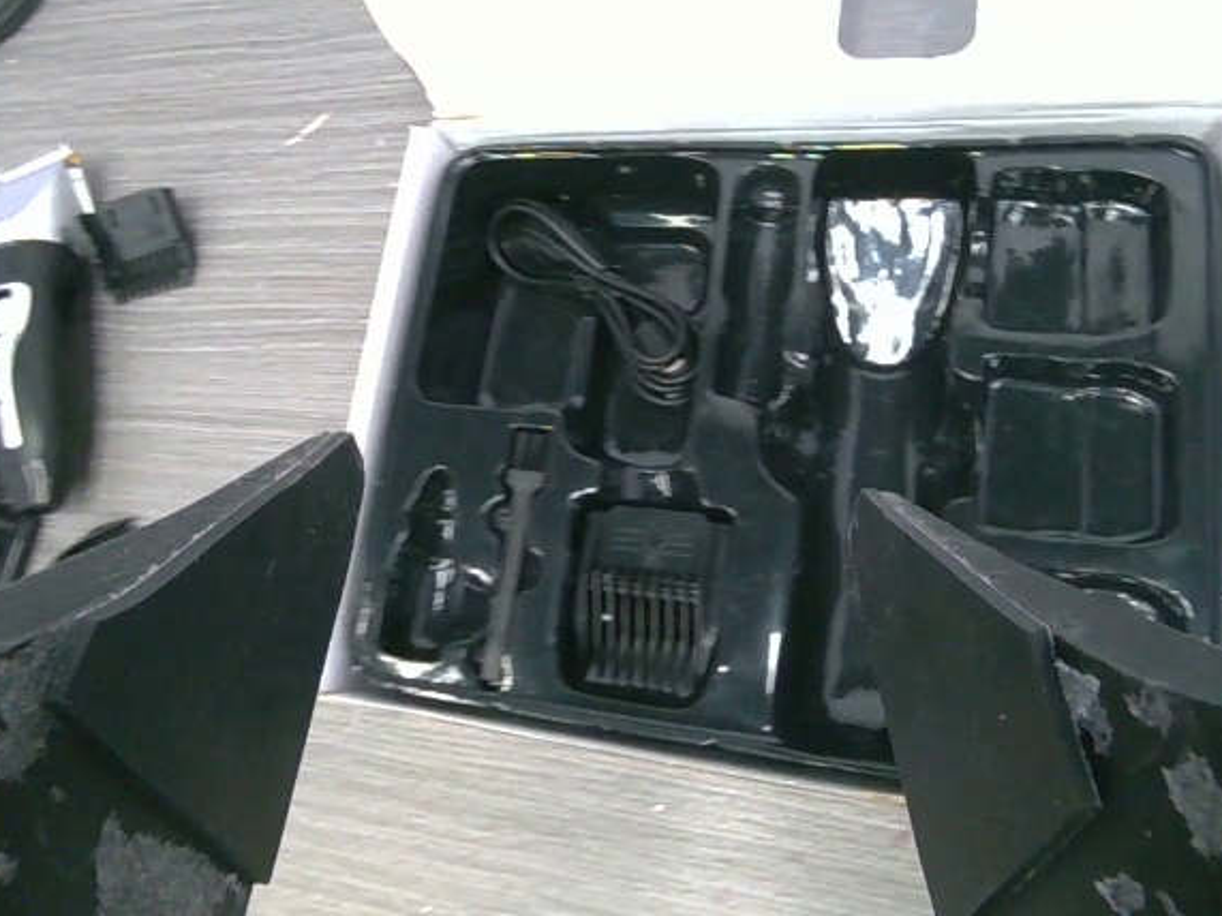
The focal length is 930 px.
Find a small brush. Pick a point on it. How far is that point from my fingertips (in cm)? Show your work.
Where the fingertips would meet: at (589, 511), depth ~ 14.9 cm
Small brush: at (531, 439), depth ~ 30.4 cm
Forward = object depth - fingertip depth = 30.4 - 14.9 = 15.5 cm
Right of the fingertips ~ -2.2 cm
Down from the fingertips ~ -0.6 cm
Distance = sqrt(forward**2 + right**2 + down**2) = sqrt(15.5**2 + (-2.2)**2 + (-0.6)**2) = 15.7 cm
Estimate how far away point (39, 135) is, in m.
0.490
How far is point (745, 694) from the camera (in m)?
0.264
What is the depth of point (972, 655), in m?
0.101
